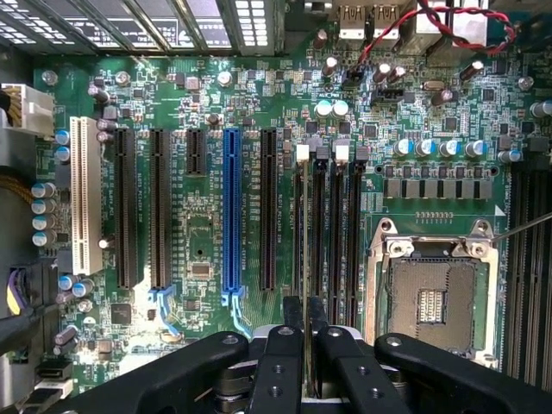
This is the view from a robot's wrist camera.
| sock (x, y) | not in the image |
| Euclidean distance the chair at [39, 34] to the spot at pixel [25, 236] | not visible |
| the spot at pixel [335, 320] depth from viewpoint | 0.19 m |
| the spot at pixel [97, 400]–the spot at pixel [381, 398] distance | 0.06 m |
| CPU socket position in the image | [431, 302] |
